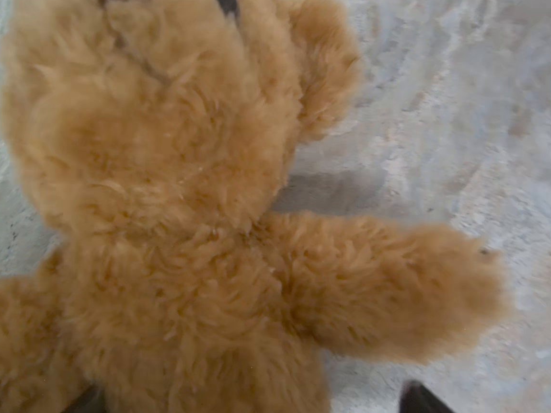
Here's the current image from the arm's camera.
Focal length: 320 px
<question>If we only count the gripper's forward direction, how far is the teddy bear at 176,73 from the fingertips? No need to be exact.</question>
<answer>3 cm</answer>
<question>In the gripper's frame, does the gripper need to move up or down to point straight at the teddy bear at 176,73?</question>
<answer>up</answer>
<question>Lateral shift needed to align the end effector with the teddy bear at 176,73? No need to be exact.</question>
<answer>left: 2 cm</answer>
